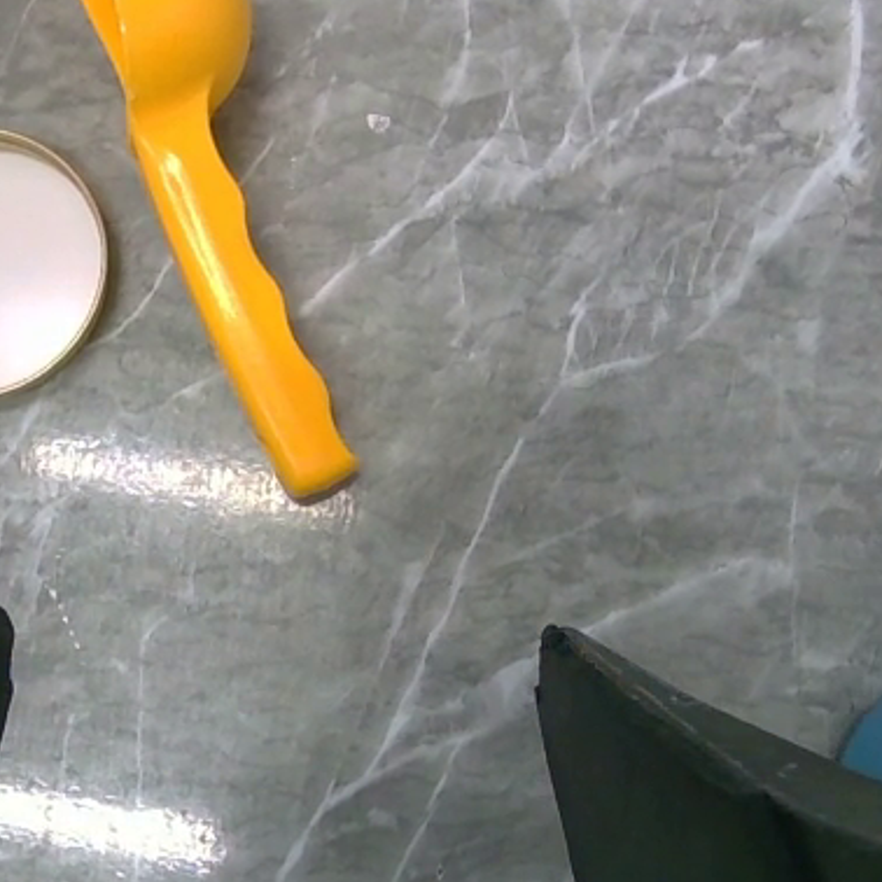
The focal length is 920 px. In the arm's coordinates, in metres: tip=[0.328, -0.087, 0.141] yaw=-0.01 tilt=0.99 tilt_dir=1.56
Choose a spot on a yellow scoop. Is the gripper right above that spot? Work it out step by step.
Yellow scoop: at (169, 24)
Going straight down, the gripper lands at: (291, 636)
Error right in the picture ≈ -0.035 m
Error up in the picture ≈ 0.161 m
Picture right, in the arm's axes = (cos(yaw), sin(yaw)) = (cos(-0.01), sin(-0.01)) = (1.000, -0.010)
Picture up, in the arm's axes = (-sin(yaw), cos(yaw)) = (0.010, 1.000)
Move = error right * picture right + error up * picture up = -0.035 * (1.000, -0.010) + 0.161 * (0.010, 1.000) = (-0.033, 0.161) m
Target = tip + move = (0.328, -0.087) + (-0.033, 0.161) = (0.295, 0.074) m
Distance to move = sqrt((-0.033)^2 + 0.161^2) = 0.164 m
Lined up (within 0.02 m)? 0.164 >= 0.02, so no
